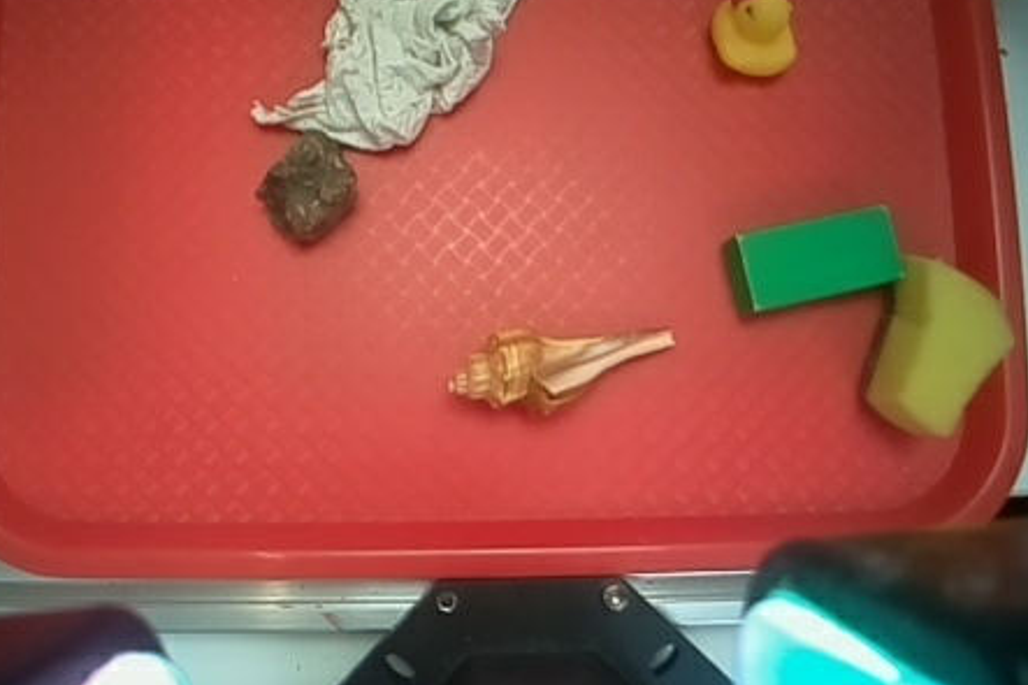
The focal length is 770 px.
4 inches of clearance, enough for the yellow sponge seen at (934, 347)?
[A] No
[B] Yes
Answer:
[B] Yes
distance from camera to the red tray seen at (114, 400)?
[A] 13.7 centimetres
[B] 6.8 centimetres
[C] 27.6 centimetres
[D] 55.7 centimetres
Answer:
[C] 27.6 centimetres
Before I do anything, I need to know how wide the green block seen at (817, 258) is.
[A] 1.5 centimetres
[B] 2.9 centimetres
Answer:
[B] 2.9 centimetres
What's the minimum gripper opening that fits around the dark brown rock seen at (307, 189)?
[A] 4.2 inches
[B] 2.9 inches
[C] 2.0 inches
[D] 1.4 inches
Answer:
[D] 1.4 inches
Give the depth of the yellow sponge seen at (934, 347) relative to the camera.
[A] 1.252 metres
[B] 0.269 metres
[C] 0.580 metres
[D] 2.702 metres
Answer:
[B] 0.269 metres
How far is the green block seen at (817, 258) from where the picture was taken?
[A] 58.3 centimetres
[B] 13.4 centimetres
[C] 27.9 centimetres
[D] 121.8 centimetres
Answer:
[C] 27.9 centimetres
